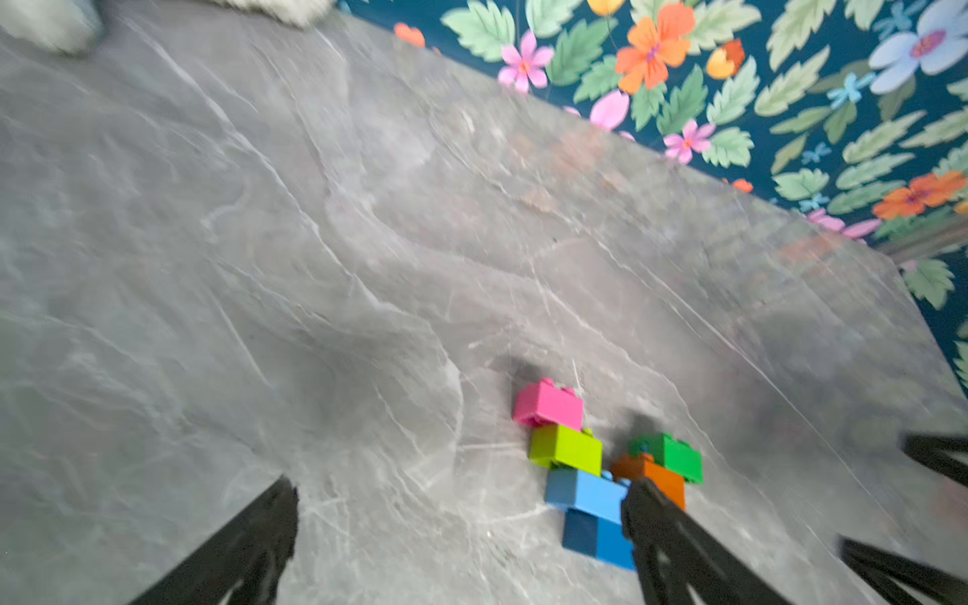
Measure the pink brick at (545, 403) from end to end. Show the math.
Actual size ≈ 4.1 cm
Edges: (516, 401), (583, 406)
Size in pixels = √((583 - 516)² + (406 - 401)²) = 67 px
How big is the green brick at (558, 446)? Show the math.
Actual size ≈ 4.2 cm
Edges: (531, 442), (602, 454)
Size in pixels = √((602 - 531)² + (454 - 442)²) = 72 px
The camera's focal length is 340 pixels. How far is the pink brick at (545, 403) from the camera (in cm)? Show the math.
Distance from the camera = focal length × actual size / size in pixels = 340 × 4.1 / 67 = 20.8 cm
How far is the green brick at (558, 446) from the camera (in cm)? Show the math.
Distance from the camera = focal length × actual size / size in pixels = 340 × 4.2 / 72 = 19.8 cm
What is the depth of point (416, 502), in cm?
18.7
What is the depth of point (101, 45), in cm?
23.0
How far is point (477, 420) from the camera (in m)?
0.22
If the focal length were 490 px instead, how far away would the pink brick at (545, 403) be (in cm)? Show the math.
Distance from the camera = focal length × actual size / size in pixels = 490 × 4.1 / 67 = 30.0 cm
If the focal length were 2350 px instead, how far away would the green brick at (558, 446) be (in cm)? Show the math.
Distance from the camera = focal length × actual size / size in pixels = 2350 × 4.2 / 72 = 137.1 cm
